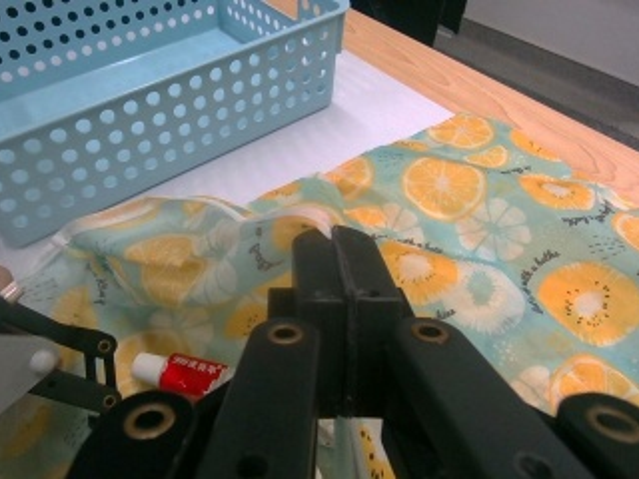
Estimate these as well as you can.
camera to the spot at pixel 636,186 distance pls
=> Approximately 13.4 in.
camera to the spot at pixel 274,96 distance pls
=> Approximately 12.8 in.
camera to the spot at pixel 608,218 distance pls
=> Approximately 10.5 in.
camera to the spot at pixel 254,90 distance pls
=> Approximately 12.2 in.
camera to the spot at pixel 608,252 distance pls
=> Approximately 9.8 in.
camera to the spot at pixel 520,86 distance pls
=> Approximately 61.6 in.
